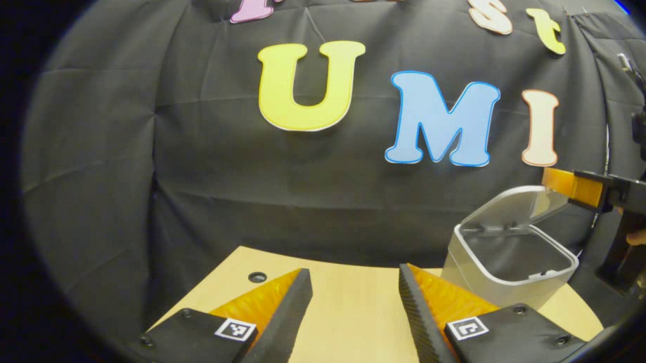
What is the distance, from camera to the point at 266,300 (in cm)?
10.7

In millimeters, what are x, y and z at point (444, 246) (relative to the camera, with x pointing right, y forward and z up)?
(438, 709, -279)

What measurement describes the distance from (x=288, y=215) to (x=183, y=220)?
1.746ft

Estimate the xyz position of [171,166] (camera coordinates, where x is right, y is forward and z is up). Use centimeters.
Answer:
(-66.5, 81.5, 6.4)

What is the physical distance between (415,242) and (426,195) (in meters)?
0.202

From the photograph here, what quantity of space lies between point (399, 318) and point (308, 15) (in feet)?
3.762

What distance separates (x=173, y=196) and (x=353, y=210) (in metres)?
0.789

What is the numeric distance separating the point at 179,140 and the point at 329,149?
0.625m

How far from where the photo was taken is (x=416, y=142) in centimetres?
65.4

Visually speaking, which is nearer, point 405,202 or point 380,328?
point 380,328

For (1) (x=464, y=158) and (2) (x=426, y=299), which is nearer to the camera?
(2) (x=426, y=299)

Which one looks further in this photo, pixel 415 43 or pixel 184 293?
pixel 184 293

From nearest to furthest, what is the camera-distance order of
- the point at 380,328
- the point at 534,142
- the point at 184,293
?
1. the point at 380,328
2. the point at 534,142
3. the point at 184,293

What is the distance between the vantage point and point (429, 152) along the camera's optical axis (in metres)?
0.652

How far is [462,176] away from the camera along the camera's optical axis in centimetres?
64.6

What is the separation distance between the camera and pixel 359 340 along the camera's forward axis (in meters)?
0.403

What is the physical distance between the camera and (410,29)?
56.5cm

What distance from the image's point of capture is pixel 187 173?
2.644 feet

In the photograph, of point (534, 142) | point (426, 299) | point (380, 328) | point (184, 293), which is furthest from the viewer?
point (184, 293)

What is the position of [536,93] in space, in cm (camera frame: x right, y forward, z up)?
(82.4, 50.8, 38.6)

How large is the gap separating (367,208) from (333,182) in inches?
5.92

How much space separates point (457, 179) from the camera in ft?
2.137

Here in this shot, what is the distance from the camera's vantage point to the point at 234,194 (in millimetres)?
792
